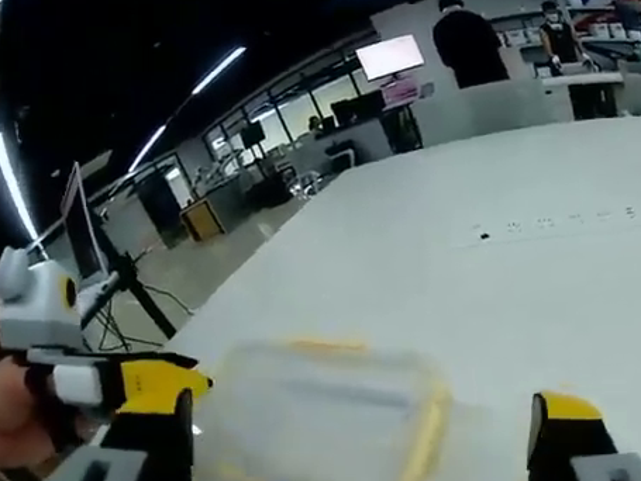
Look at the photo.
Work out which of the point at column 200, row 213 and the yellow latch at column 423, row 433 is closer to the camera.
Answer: The yellow latch at column 423, row 433.
